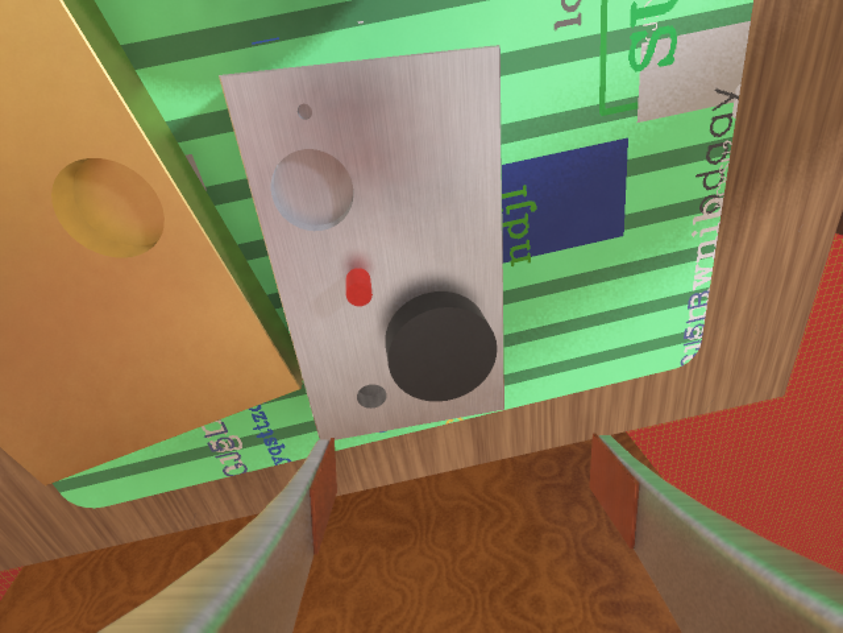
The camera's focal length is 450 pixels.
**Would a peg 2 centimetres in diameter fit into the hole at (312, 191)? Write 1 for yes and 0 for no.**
1

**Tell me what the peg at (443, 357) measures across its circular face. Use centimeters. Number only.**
4

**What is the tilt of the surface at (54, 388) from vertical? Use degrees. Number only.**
90

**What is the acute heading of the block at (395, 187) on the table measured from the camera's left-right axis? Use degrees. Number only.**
84

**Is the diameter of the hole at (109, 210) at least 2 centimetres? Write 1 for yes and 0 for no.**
1

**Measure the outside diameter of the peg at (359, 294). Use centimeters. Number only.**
1

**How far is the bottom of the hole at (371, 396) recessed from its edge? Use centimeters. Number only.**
1

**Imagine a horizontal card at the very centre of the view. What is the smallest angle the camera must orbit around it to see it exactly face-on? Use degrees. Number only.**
29

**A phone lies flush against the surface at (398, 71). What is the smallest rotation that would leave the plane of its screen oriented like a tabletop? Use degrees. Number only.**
0

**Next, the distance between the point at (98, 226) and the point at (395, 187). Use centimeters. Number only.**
12

